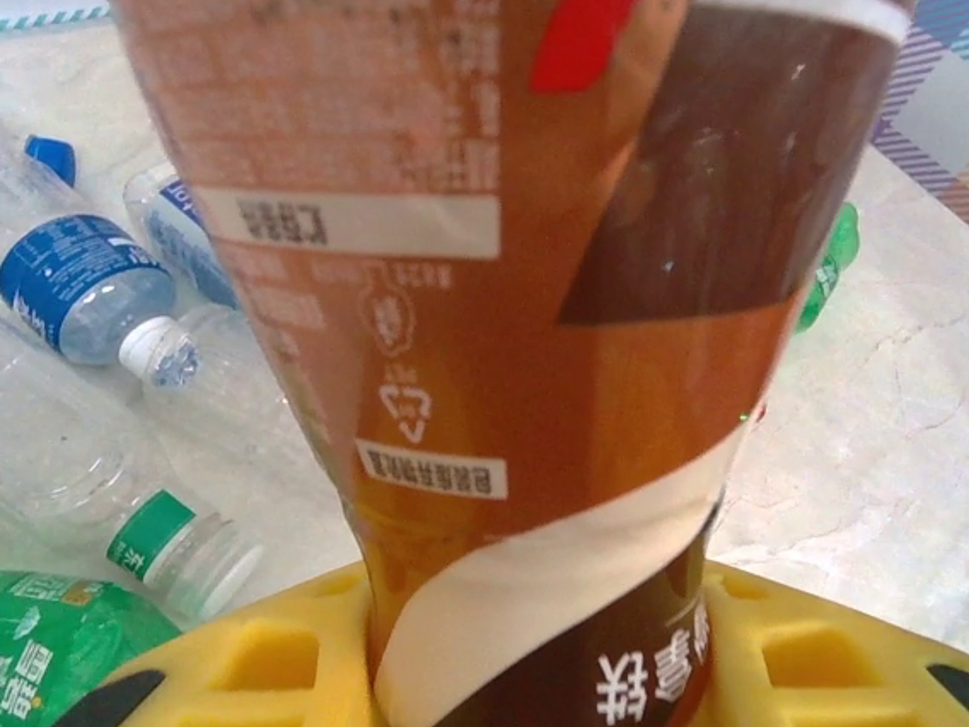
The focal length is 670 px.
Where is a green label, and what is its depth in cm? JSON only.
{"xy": [161, 517], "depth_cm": 27.7}
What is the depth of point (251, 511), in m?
0.327
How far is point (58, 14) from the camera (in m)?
0.511
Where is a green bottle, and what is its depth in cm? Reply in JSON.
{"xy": [843, 248], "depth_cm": 46.0}
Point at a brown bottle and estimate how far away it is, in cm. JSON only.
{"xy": [558, 156], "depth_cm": 4.2}
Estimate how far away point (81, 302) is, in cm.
31.0
